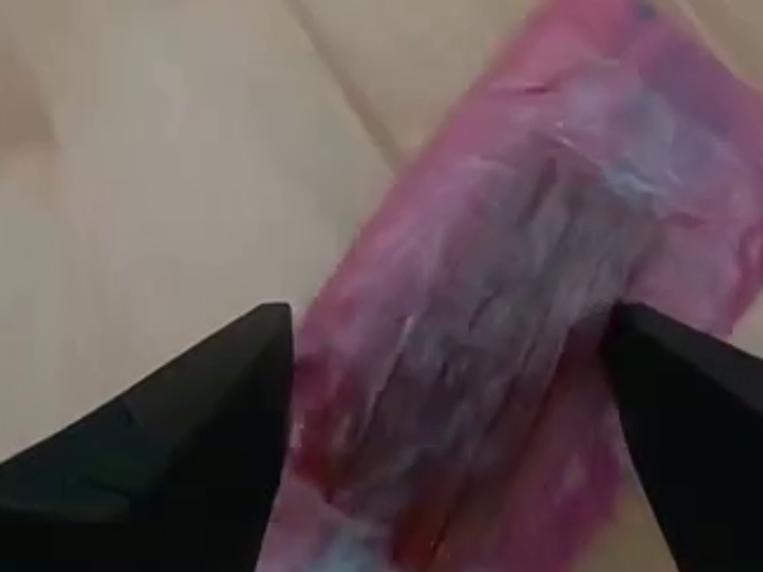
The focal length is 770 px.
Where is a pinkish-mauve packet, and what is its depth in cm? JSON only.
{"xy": [615, 180], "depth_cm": 11.8}
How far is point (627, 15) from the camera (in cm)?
13.0
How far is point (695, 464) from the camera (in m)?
0.083
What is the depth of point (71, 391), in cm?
11.8
